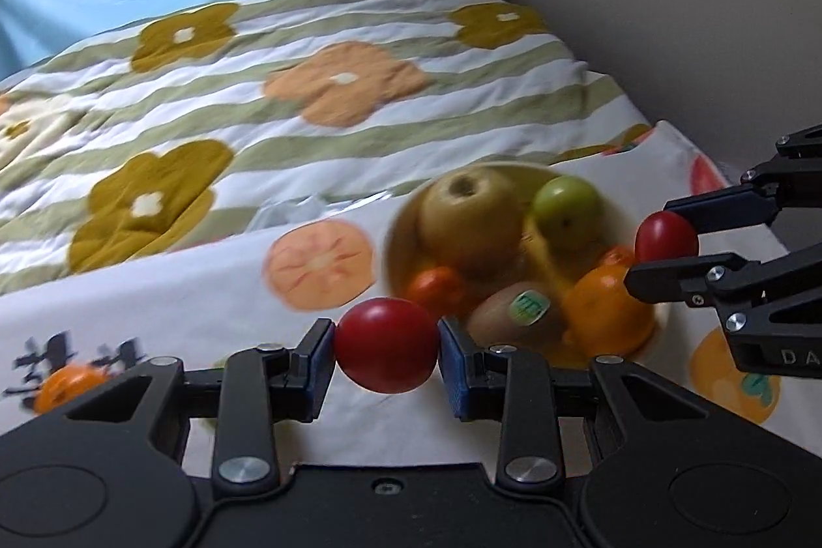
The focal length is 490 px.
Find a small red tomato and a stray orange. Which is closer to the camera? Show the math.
Small red tomato: at (387, 339), depth ≈ 13.3 cm
Stray orange: at (72, 381), depth ≈ 23.5 cm
Comparison: 13.3 < 23.5
Closer to the camera: small red tomato
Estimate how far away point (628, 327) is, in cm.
26.3
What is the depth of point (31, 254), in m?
0.617
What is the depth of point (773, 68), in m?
0.612
